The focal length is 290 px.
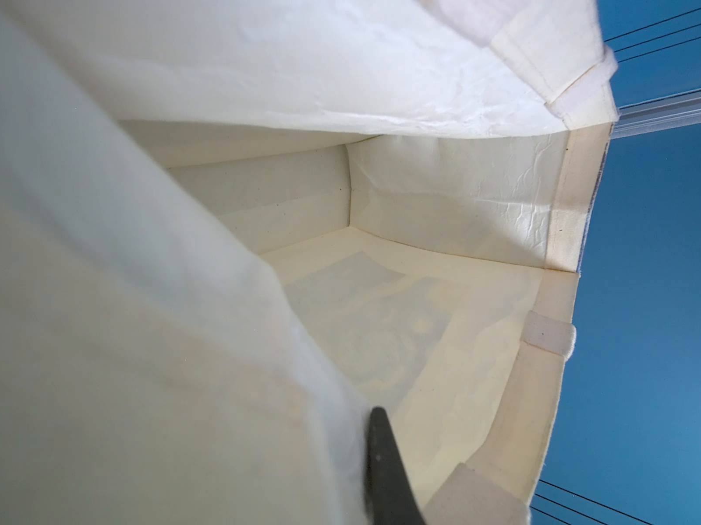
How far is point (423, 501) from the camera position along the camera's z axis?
137mm

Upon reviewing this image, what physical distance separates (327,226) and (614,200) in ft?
2.008

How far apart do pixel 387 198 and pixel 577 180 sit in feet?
0.621

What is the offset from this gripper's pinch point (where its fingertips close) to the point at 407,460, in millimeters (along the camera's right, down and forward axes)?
(24, 49, 59)

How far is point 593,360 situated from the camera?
1.982 feet

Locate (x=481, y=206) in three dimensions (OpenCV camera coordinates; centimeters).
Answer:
(12.8, -5.1, 27.8)

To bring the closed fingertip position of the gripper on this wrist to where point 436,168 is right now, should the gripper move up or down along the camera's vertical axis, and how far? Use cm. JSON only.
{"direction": "up", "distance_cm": 14.1}

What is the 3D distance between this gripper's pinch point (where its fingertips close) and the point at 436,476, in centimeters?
8.3

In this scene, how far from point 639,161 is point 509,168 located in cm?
53.0

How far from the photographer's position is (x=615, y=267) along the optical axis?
57.4 cm

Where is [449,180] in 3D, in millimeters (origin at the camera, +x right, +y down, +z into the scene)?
(102, -79, 293)

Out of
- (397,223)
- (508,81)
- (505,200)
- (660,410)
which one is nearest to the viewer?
(508,81)

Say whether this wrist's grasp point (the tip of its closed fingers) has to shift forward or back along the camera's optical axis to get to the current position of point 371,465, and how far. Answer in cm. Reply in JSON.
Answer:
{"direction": "back", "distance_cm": 2.5}

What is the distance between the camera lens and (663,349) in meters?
0.531

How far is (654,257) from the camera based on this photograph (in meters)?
0.533

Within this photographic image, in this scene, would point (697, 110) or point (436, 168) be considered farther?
point (697, 110)

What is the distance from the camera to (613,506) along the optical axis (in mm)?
592

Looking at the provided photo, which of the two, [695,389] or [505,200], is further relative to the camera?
[695,389]

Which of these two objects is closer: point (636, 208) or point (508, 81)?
point (508, 81)

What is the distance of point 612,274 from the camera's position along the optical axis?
22.71 inches

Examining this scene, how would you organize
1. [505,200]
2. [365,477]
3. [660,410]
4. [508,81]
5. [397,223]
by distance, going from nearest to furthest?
1. [365,477]
2. [508,81]
3. [505,200]
4. [397,223]
5. [660,410]

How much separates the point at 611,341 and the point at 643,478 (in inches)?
10.24

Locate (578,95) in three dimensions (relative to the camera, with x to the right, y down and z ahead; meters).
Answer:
(0.120, -0.082, 0.145)

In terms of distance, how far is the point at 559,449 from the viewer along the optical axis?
65.4 cm

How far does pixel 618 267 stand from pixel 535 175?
20.62 inches

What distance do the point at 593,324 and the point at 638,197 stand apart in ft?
0.852

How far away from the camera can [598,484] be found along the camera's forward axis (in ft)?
1.994
